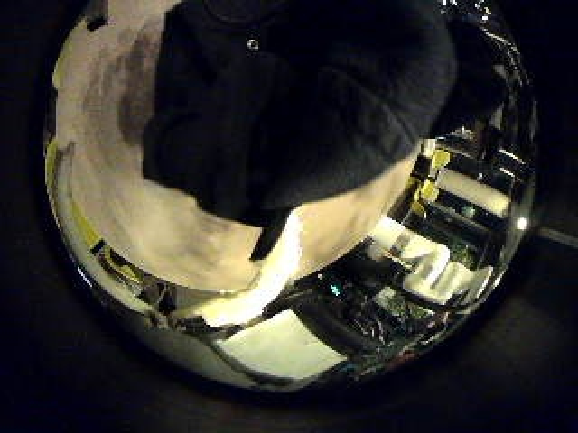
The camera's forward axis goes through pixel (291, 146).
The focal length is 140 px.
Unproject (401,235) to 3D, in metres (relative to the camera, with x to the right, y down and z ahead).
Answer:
(0.335, 0.271, 0.286)

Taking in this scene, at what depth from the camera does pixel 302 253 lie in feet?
0.596

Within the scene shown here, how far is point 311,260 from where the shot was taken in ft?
0.655

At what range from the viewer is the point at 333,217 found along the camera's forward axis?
0.188 m

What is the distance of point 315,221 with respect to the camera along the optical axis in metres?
0.172

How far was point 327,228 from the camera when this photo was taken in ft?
0.625

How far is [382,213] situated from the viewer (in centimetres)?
28.7

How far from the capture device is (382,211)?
0.282 m

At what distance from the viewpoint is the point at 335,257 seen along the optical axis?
23.7cm

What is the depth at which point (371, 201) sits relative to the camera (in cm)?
23.4
